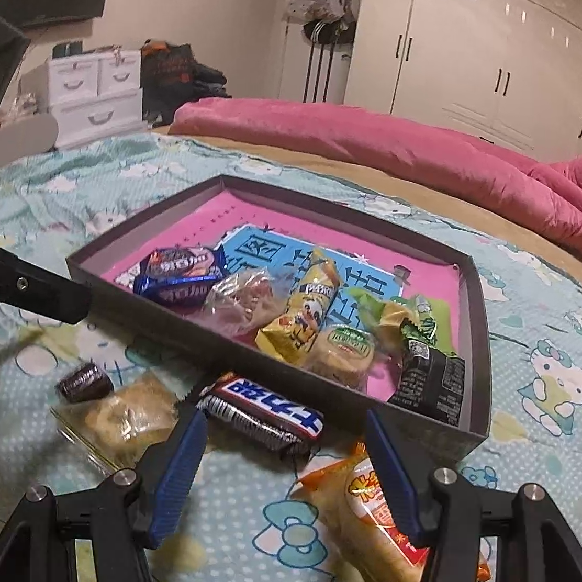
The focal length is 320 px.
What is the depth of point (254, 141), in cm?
58.3
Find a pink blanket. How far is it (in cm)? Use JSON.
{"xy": [448, 153], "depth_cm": 54.8}
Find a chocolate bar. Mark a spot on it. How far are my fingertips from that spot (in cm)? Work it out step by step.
Where the fingertips would meet: pixel (290, 418), depth ≈ 12.9 cm
Chocolate bar: pixel (262, 409), depth ≈ 15.1 cm
Forward = object depth − fingertip depth = 15.1 − 12.9 = 2.2 cm
Right of the fingertips ≈ -1.3 cm
Down from the fingertips ≈ 0.2 cm
Distance = √(forward² + right² + down²) = √(2.2² + (-1.3)² + 0.2²) = 2.6 cm
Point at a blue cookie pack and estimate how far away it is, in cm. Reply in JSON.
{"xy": [181, 273], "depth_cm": 20.7}
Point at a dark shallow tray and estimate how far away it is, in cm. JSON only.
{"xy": [476, 330], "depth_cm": 22.1}
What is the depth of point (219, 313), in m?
0.179
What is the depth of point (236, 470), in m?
0.150
